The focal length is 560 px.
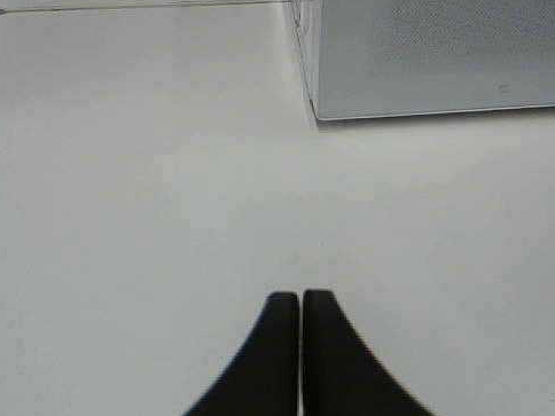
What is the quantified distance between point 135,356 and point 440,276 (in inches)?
8.92

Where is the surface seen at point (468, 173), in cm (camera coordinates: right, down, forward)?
(16.9, -3.0, 49.5)

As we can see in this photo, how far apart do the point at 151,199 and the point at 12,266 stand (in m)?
0.12

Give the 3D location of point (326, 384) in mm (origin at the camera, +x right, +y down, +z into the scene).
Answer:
(7, 25, 82)

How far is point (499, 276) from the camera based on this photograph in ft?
1.40

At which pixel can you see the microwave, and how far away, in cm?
(483, 25), 45.8 cm

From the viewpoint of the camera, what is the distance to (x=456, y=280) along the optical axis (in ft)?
1.39

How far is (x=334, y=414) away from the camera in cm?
7.4

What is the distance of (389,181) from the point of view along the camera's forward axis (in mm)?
491

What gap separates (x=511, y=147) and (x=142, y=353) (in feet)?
1.20

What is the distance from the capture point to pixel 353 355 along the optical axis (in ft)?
0.29

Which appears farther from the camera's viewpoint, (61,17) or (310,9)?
(61,17)

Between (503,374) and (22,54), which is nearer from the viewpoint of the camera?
(503,374)

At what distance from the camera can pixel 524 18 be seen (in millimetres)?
456

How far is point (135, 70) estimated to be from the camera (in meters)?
0.60

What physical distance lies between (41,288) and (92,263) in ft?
0.13

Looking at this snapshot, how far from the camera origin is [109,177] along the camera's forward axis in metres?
0.50

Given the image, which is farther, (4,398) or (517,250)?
(517,250)
